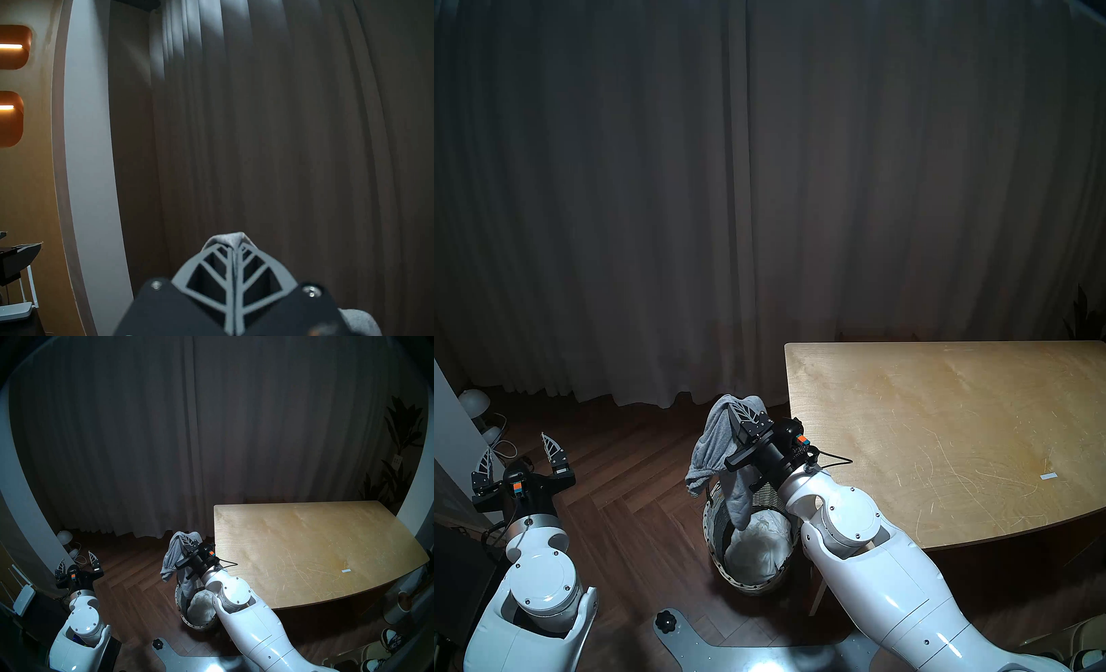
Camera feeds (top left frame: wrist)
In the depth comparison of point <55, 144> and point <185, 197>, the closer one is point <55, 144>.
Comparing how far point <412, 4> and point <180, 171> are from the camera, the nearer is point <412, 4>.
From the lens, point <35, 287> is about 1179 millimetres away.
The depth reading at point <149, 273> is 1930 millimetres.
